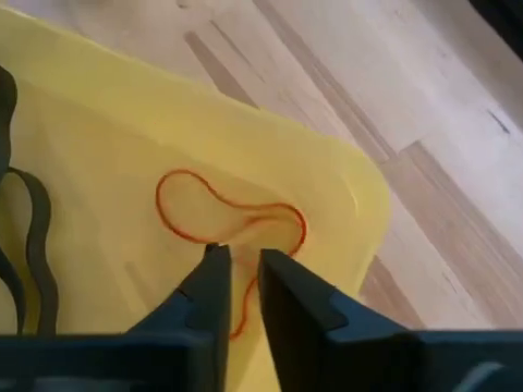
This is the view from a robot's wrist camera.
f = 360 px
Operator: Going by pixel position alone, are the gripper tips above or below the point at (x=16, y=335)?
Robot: above
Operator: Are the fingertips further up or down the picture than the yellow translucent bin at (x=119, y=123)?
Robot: down
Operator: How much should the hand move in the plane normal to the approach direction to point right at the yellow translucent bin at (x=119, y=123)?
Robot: 0.061 metres to the left, 0.026 metres up
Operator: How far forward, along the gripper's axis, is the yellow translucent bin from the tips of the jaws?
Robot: 0.095 metres
